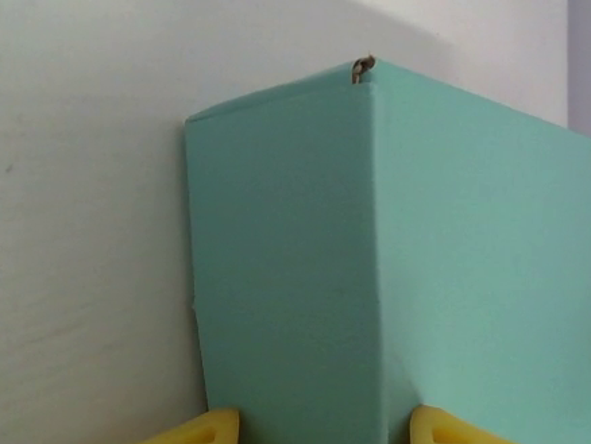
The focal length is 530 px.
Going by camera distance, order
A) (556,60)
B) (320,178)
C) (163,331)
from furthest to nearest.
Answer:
(556,60) > (163,331) > (320,178)

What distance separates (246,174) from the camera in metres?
0.084

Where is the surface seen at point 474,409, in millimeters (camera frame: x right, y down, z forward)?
(36, 38, 104)

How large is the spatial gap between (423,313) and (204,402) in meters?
0.050

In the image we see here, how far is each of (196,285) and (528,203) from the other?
78mm

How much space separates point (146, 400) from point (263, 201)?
0.143ft

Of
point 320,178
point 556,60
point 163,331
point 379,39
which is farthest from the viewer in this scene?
point 556,60

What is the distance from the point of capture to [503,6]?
1.086 ft

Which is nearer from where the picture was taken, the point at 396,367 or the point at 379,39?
the point at 396,367

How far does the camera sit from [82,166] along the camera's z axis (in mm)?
84

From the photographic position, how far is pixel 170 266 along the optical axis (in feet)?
0.327

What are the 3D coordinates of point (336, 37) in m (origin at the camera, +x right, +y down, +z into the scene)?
(0.012, -0.053, 0.153)

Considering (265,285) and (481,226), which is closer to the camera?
(265,285)

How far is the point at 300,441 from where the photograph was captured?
8.0 centimetres

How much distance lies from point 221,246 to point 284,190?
0.017m

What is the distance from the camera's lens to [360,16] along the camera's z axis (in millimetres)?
166

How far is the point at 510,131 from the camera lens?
0.365 ft

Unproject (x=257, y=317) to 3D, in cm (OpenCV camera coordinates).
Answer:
(-0.6, 1.5, 8.4)

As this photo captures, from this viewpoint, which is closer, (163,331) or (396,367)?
(396,367)

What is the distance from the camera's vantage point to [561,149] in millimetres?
137

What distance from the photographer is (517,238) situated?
11.8cm

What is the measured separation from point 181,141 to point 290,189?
0.109 feet
